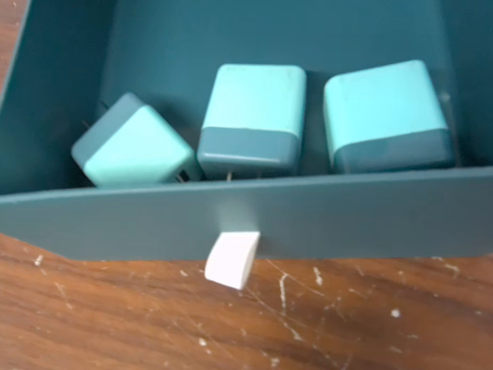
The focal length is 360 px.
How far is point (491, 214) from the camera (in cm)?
10.5
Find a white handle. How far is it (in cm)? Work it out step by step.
Pixel: (231, 259)
Opposite edges: (222, 284), (239, 231)
Span in pixels = sqrt((239 - 222)^2 + (284 - 231)^2) = 56 px
Real span: about 1.8 cm
Depth = focal length * real span / span in pixels = 360 * 1.8 / 56 = 11.6 cm
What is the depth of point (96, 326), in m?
0.167
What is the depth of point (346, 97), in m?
0.145
